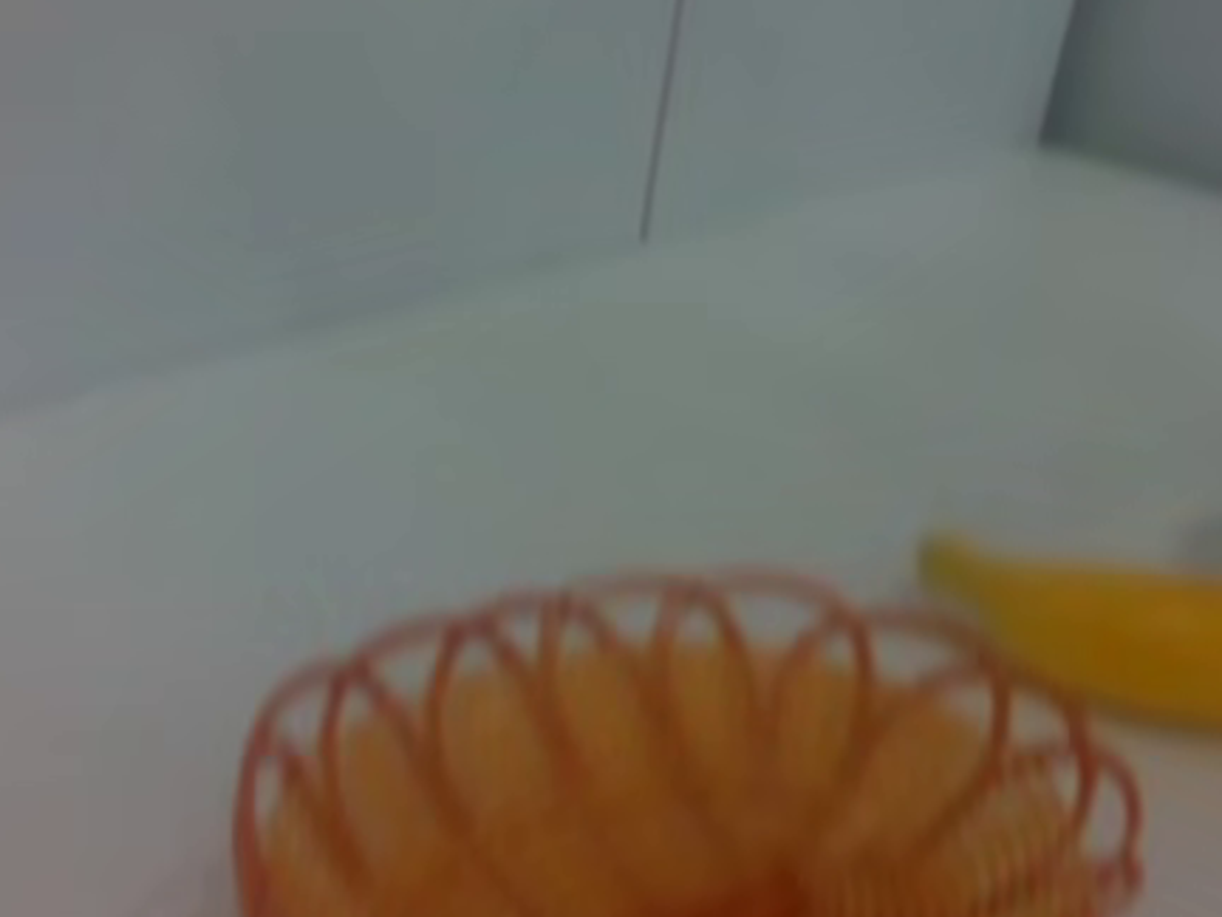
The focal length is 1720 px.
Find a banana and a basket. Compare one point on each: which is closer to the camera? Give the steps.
Banana: pixel (1169, 646), depth ≈ 41.4 cm
Basket: pixel (660, 830), depth ≈ 33.8 cm
Compare the depths: 33.8 < 41.4
Closer to the camera: basket
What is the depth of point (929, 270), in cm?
72.8
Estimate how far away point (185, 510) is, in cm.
47.4
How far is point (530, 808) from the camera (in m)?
0.33
